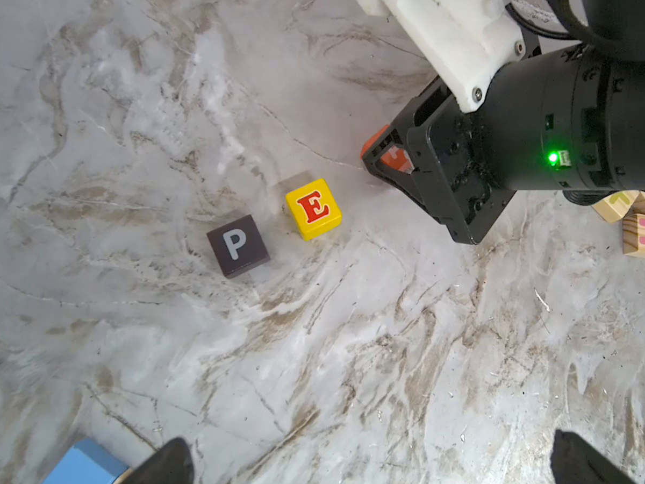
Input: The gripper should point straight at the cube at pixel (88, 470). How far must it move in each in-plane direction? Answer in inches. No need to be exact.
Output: 6 inches to the left, then 4 inches down
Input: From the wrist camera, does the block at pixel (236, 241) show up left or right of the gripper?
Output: left
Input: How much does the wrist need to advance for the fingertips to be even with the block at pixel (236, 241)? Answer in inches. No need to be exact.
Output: 6 inches
